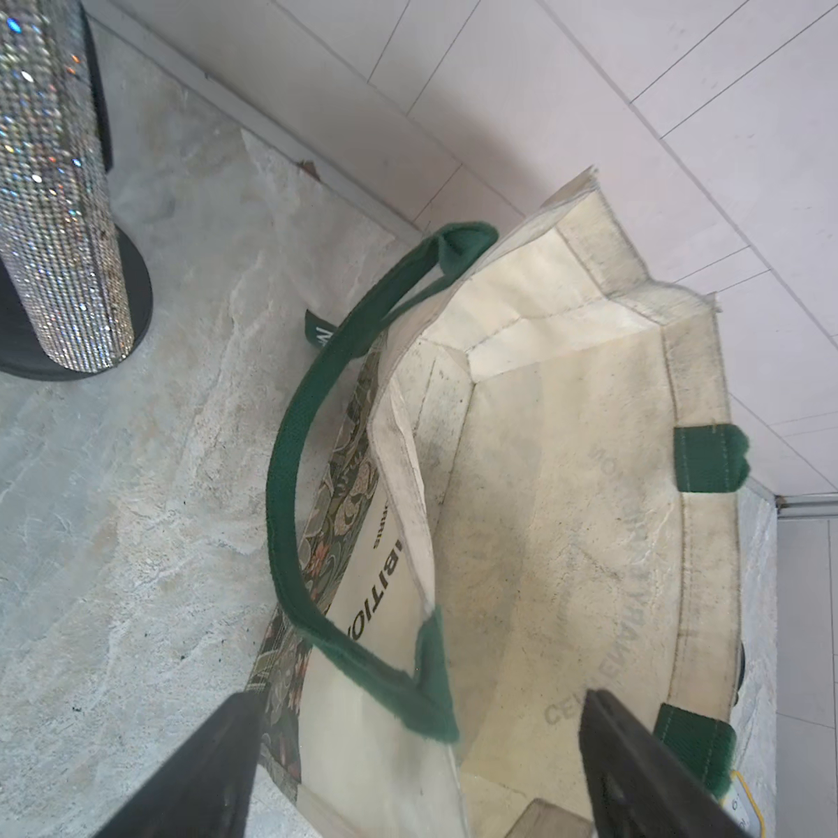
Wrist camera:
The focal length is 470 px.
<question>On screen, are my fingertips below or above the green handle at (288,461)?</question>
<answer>Below.</answer>
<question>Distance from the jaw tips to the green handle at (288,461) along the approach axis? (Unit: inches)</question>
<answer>Approximately 6.3in.</answer>
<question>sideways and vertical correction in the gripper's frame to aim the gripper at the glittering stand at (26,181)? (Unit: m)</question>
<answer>0.116m left and 0.088m up.</answer>
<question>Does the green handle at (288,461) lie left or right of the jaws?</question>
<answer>Left.</answer>
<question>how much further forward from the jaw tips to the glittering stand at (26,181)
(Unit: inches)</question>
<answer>Approximately 3.5in.</answer>
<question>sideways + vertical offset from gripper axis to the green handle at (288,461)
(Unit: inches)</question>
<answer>3.0in left and 1.6in down.</answer>
